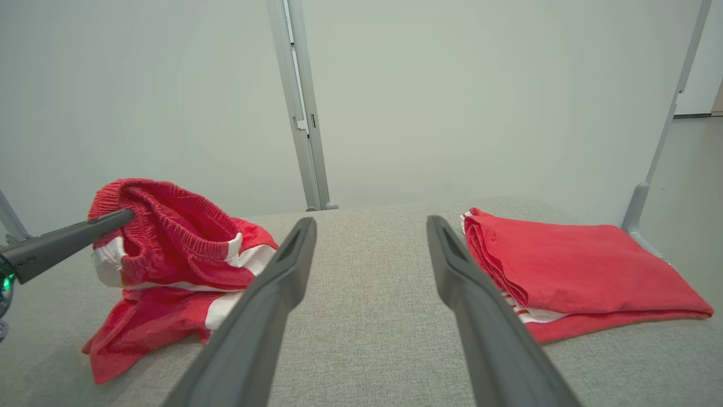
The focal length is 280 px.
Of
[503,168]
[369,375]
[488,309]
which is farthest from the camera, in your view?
[503,168]

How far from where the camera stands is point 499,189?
818mm

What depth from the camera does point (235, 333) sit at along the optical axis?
62 millimetres

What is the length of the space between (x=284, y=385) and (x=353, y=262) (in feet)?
0.521

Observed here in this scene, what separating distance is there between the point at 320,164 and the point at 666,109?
96.1 centimetres

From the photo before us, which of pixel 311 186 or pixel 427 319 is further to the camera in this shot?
pixel 311 186

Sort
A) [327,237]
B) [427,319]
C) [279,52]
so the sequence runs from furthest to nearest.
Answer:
[279,52] > [327,237] > [427,319]

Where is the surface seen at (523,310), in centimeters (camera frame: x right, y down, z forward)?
(15.1, 9.9, 25.3)

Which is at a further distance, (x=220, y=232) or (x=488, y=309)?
(x=220, y=232)

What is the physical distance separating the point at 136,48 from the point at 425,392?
919 millimetres

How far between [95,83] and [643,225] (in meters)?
1.613

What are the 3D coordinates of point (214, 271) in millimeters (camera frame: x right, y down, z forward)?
(-139, 66, 264)

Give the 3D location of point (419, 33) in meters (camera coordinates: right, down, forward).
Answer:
(0.143, -0.406, 0.660)

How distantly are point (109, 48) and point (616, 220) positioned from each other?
1510mm

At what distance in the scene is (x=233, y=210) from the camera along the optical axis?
0.848 meters

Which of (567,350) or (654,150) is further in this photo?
(654,150)

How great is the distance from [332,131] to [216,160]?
0.340 m

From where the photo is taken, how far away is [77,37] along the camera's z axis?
0.650 m

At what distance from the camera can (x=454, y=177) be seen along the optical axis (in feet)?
2.656

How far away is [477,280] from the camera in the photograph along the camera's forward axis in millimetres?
78

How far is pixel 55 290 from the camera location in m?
0.358

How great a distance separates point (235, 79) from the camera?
698mm

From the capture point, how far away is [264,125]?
29.37 inches
